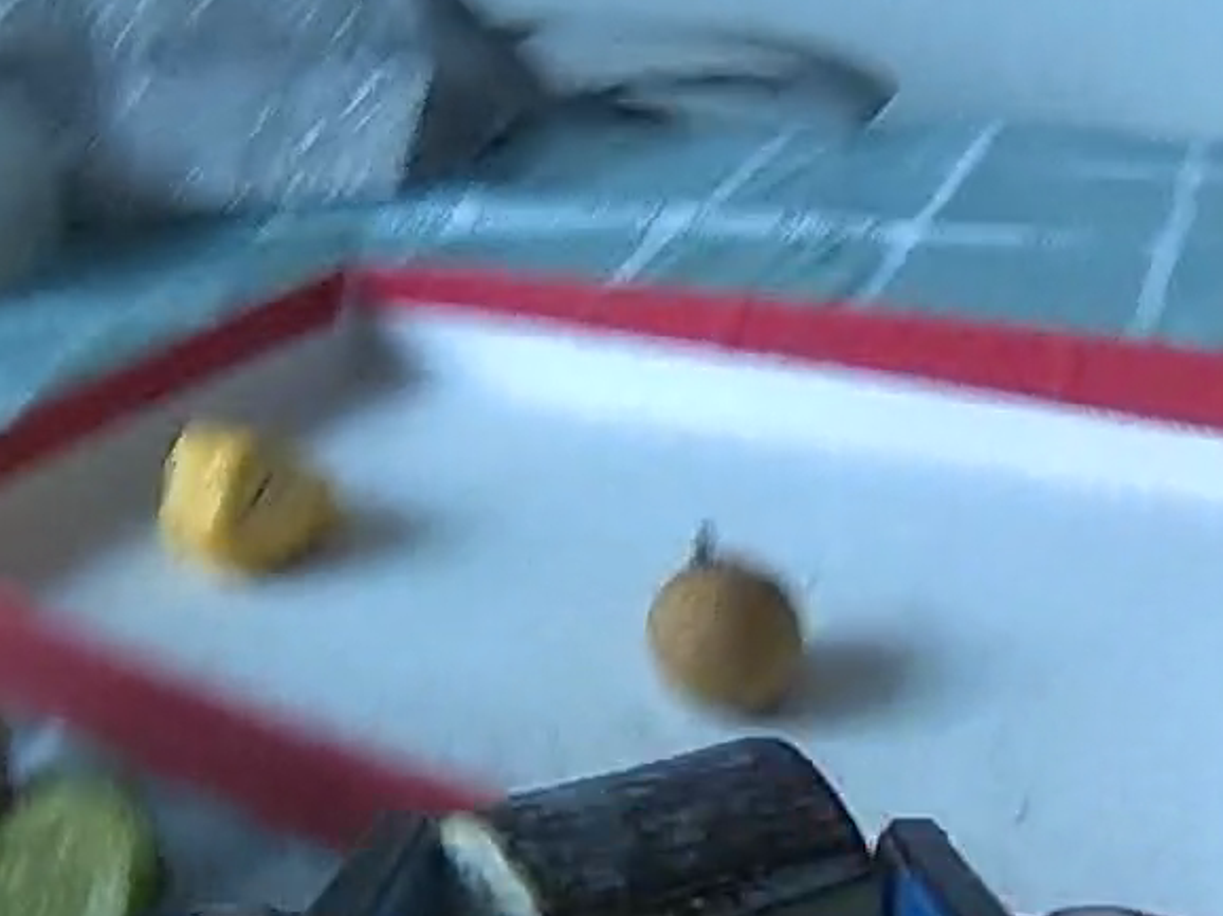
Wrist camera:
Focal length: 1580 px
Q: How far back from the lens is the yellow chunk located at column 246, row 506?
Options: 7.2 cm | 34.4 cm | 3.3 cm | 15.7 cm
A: 34.4 cm
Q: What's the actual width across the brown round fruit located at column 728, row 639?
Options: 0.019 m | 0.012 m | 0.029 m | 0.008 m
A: 0.029 m
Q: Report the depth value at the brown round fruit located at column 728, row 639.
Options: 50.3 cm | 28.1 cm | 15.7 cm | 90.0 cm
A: 28.1 cm
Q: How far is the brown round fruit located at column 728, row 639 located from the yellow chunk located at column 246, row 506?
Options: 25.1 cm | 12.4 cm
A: 12.4 cm
